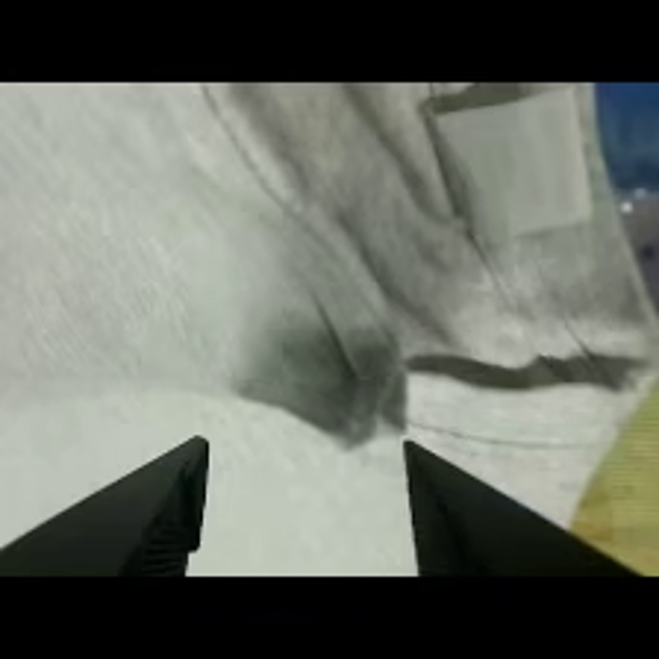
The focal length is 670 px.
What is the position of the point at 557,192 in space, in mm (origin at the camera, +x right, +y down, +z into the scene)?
(69, -44, 171)

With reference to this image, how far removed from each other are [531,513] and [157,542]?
6.9 cm

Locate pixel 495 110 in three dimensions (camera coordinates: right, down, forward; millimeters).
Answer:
(50, -61, 160)

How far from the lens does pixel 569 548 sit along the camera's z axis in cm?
10.8

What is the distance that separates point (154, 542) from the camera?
0.126m

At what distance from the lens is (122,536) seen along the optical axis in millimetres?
111

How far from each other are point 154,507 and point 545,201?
12.4 cm

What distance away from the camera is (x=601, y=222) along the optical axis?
0.572 feet

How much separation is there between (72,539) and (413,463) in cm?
7.8

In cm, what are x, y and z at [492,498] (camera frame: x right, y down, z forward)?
(3.9, 2.5, 12.9)

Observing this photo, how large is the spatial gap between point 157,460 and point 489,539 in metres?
0.072

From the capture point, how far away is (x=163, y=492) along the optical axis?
13.0 centimetres

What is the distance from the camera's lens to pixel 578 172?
0.166 m

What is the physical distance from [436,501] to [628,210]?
0.093 metres

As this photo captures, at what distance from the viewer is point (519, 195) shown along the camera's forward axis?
6.83 inches

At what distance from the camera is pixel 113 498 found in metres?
0.125

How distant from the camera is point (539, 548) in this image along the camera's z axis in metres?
0.107

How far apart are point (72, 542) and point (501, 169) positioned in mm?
133
